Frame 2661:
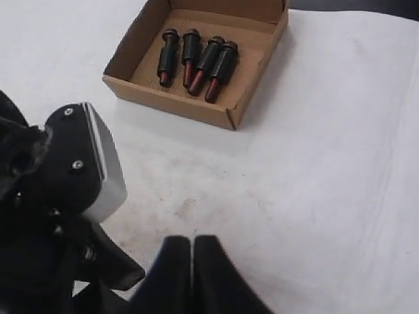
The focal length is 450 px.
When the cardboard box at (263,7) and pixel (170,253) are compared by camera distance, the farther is the cardboard box at (263,7).
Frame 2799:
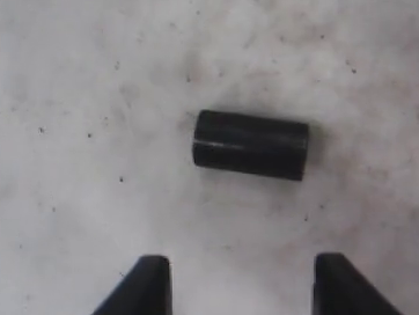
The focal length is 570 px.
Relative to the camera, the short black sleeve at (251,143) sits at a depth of 16 cm.
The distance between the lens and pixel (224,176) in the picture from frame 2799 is 18 cm.
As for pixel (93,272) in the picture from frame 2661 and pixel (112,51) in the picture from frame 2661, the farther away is pixel (112,51) in the picture from frame 2661.
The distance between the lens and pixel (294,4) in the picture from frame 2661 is 52 cm.
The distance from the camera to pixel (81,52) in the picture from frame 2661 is 56 cm.
